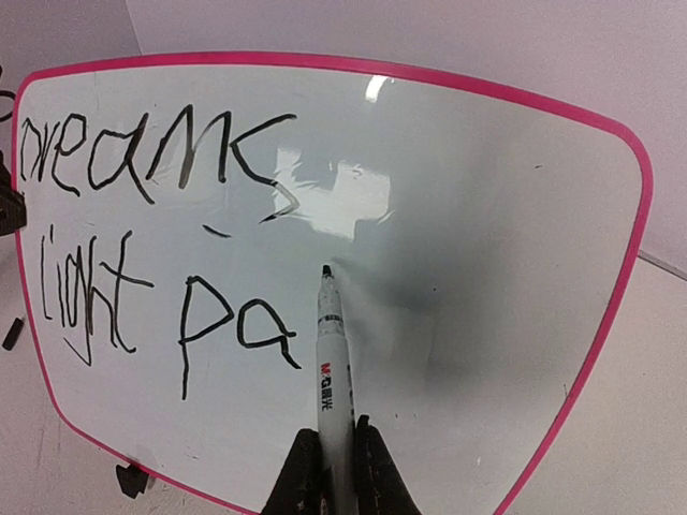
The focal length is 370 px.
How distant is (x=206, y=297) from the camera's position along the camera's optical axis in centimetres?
16.5

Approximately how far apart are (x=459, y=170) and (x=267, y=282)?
0.090 meters

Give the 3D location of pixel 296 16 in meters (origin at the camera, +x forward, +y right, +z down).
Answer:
(0.414, -0.052, -0.317)

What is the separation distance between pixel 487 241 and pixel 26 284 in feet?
0.940

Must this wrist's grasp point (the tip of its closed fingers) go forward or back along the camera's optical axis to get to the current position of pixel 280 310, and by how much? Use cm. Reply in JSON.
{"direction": "forward", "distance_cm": 6.5}

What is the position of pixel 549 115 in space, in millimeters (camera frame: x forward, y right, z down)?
(114, 79, -53)

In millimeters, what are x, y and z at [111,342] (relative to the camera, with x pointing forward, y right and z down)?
(190, -135, 51)

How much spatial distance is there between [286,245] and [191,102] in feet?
0.243

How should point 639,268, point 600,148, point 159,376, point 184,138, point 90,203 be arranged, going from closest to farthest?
point 600,148
point 184,138
point 90,203
point 159,376
point 639,268

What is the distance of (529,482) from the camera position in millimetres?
238

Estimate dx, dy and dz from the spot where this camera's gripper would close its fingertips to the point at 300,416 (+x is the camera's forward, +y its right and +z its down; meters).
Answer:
(0.080, -0.020, 0.029)

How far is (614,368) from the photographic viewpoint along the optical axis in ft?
0.945

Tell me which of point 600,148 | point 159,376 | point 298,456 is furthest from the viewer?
point 159,376

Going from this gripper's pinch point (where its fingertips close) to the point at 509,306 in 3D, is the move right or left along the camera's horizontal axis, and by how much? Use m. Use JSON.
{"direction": "right", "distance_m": 0.068}

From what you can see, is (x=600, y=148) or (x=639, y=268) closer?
(x=600, y=148)

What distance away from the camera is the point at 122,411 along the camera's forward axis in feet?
0.684

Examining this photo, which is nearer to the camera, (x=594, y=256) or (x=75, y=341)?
(x=594, y=256)

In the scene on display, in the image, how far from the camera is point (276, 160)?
0.460 feet

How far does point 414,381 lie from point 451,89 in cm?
12.1

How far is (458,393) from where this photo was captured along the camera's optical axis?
6.04 inches

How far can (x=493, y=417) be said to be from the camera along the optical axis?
15.4 cm

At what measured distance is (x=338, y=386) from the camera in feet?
0.311

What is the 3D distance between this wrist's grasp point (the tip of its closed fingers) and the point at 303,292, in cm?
7.2

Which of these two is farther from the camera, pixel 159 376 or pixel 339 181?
pixel 159 376

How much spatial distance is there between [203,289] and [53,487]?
295 mm

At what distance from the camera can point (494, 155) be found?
123 millimetres

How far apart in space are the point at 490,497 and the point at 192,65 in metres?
0.268
